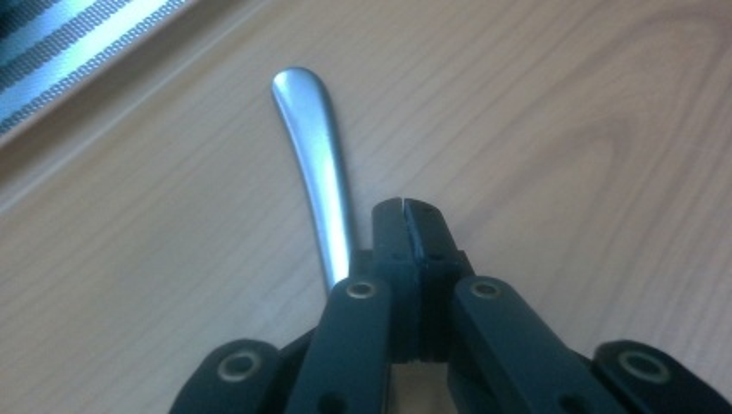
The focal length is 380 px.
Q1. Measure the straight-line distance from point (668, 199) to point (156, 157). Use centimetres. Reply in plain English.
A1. 17.1 centimeters

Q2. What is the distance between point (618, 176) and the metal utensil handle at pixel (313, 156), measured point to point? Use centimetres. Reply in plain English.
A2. They're about 10.2 centimeters apart.

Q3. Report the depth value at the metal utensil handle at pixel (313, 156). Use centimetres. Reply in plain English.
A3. 12.3 centimeters, roughly.

